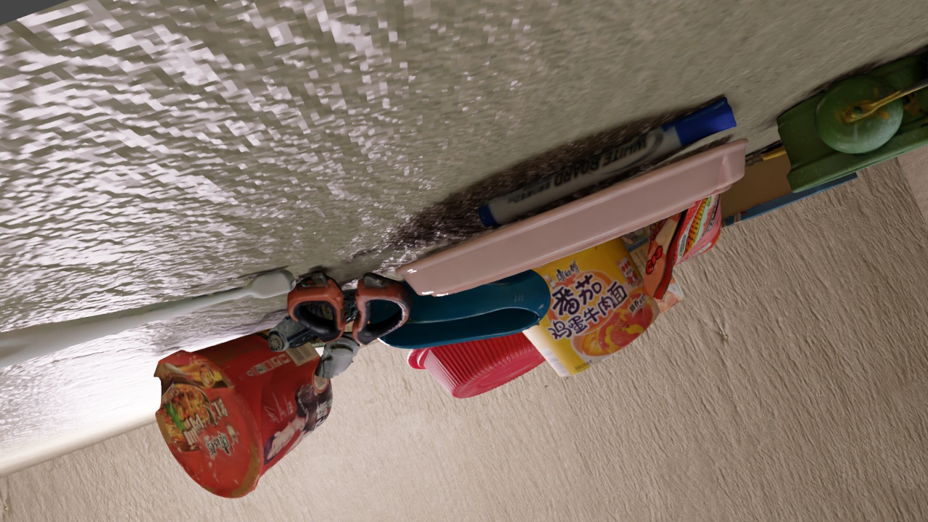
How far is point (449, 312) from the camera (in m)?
0.48
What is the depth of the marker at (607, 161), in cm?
36.6
